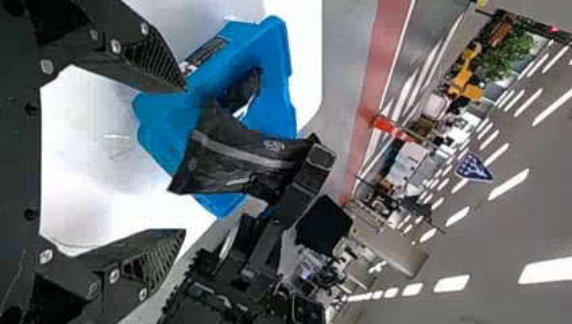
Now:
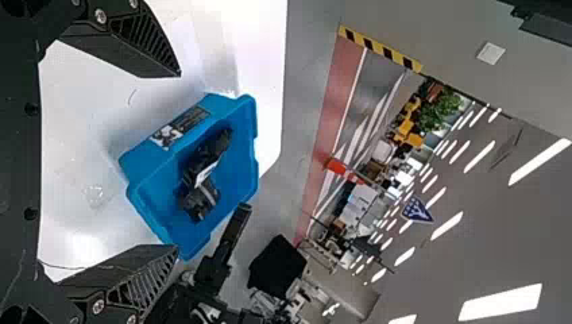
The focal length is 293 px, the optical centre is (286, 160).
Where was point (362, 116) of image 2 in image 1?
[411, 68]
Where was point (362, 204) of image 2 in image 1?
[411, 163]
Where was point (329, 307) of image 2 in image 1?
[376, 264]
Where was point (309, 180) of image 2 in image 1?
[354, 137]
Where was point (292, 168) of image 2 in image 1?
[335, 126]
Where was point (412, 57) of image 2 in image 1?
out of view
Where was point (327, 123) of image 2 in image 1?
[372, 77]
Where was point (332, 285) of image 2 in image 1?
[379, 244]
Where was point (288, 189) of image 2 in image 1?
[331, 149]
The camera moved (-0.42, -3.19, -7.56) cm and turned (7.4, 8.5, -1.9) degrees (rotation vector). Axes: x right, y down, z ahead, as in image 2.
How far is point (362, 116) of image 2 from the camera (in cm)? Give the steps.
In image 1: (411, 68)
Lens distortion: small
Without the rotation = (411, 68) rotated by (-7.4, -8.5, 1.9) degrees = (362, 115)
Parallax in y = 115 - 116 = -1 px, too small to triangulate
Depth by eye ~ 543.2 cm
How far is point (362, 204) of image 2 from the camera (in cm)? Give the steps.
In image 1: (411, 163)
Lens distortion: small
Without the rotation = (411, 163) rotated by (-7.4, -8.5, 1.9) degrees = (363, 203)
Parallax in x = 363 - 362 = 1 px, too small to triangulate
Depth by eye ~ 853.4 cm
